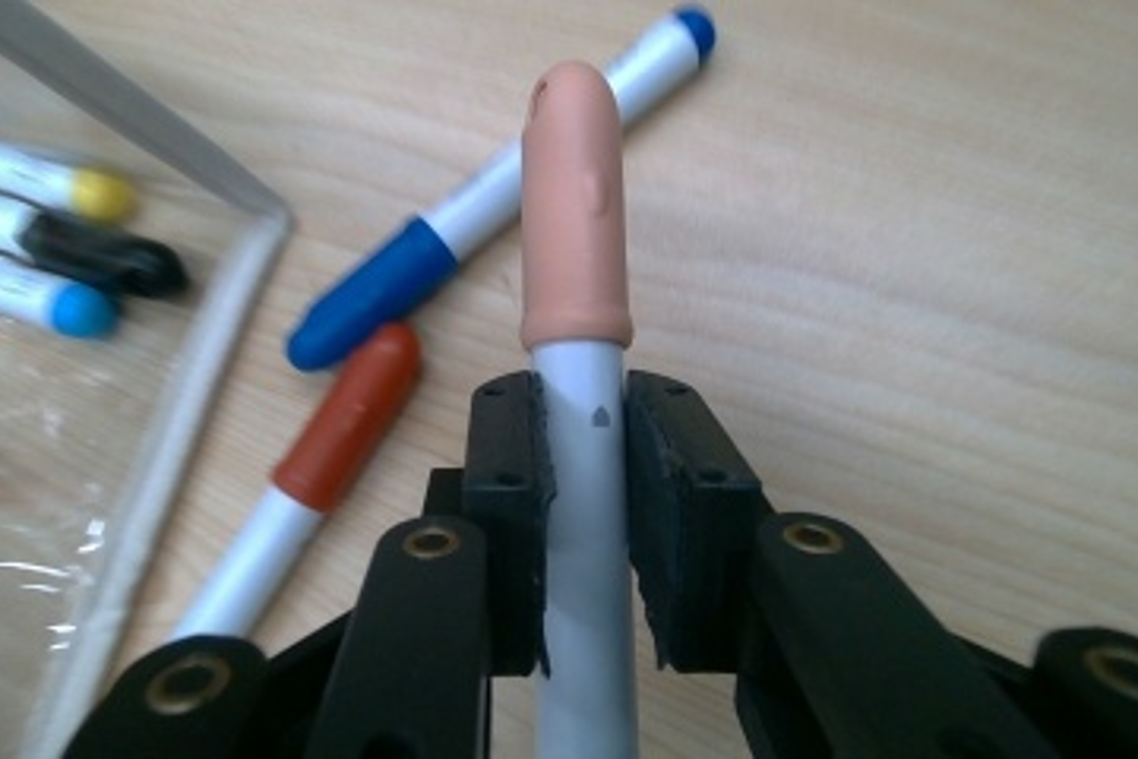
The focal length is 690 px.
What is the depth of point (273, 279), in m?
0.19
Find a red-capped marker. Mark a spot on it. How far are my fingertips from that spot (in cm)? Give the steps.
Where the fingertips would meet: pixel (574, 419), depth ≈ 11.2 cm
Red-capped marker: pixel (317, 466), depth ≈ 15.8 cm
Ahead = object depth - fingertip depth = 15.8 - 11.2 = 4.6 cm
Right of the fingertips ≈ -5.5 cm
Down from the fingertips ≈ 1.3 cm
Total distance = √(ahead² + right² + down²) = √(4.6² + (-5.5)² + 1.3²) = 7.3 cm
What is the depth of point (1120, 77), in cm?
16.6
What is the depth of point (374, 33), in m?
0.20
